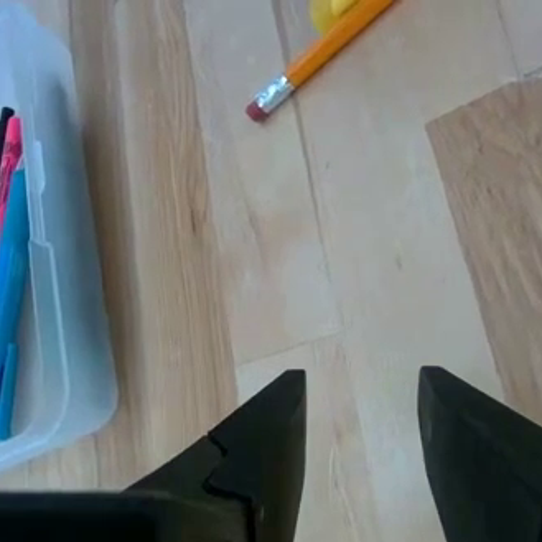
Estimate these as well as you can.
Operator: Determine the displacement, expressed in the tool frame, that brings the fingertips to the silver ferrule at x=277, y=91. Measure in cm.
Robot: 2.5 left / 6.2 up / 11.5 forward
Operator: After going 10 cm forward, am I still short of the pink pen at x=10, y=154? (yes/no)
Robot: Yes
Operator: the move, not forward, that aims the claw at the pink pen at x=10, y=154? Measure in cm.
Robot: 16.7 left / 3.4 up
